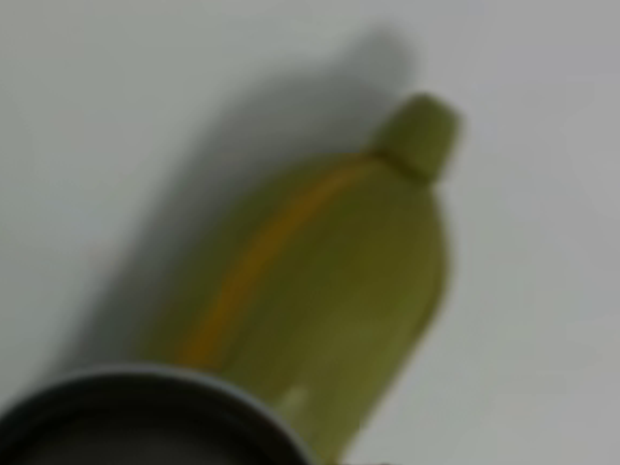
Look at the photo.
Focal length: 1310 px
Query: What's the camera depth reading for the cob at (330, 280)? [centimetres]
Result: Estimated at 26.1 cm.
Query: Work out how far the spot at (171, 177) is from the camera's viewpoint. [centimetres]
Result: Somewhere near 29.2 cm.
Query: Depth of the spot at (227, 31) from the viewer? [centimetres]
Result: It's about 29.1 cm away.
Query: Quick one: depth of the spot at (528, 20)? [centimetres]
Result: It's roughly 30.0 cm from the lens.
Query: Depth estimate for the spot at (89, 237), please. [centimetres]
Result: It's about 29.1 cm away.
Query: Looking at this photo, what's the depth of the spot at (156, 134)? [centimetres]
Result: The depth is 29.1 cm.
Query: Give me the depth of the spot at (209, 222). [centimetres]
Result: That's 29.5 cm.
